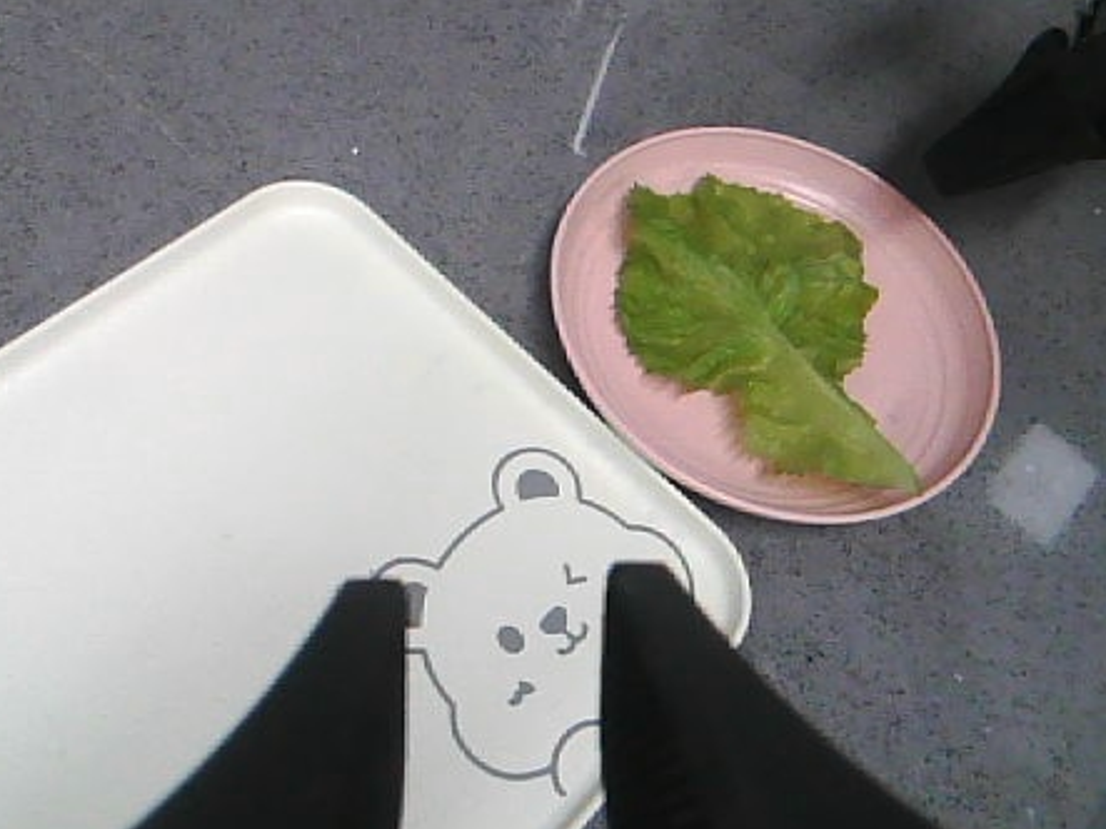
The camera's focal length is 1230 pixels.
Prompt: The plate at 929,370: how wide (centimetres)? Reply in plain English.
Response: About 19.4cm, judging by the image.

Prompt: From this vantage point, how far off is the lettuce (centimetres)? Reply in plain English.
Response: It's about 51.6cm away.

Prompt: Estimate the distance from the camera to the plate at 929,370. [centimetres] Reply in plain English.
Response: I'd say 53.4cm.

